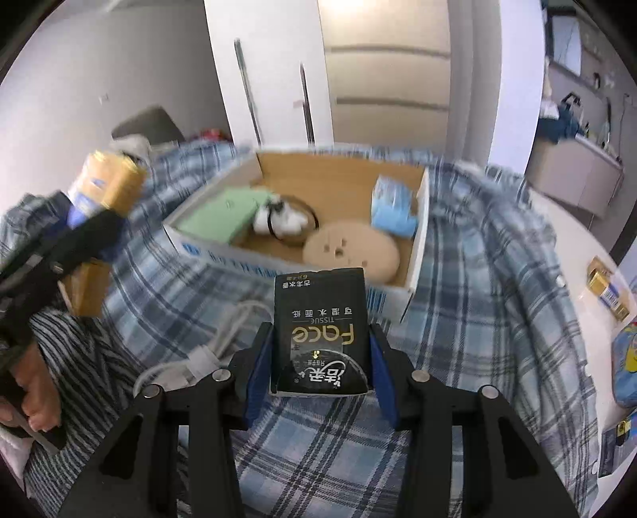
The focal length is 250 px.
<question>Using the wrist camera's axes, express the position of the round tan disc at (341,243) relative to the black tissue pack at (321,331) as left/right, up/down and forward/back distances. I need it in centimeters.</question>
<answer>right by 1.9, then up by 4.9, then forward by 10.3</answer>
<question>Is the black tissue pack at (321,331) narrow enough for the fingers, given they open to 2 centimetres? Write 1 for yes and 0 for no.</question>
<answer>0</answer>
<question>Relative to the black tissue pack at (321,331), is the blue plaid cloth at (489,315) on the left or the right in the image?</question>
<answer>right</answer>
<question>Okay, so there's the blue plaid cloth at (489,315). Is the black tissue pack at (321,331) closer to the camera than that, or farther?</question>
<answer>closer</answer>
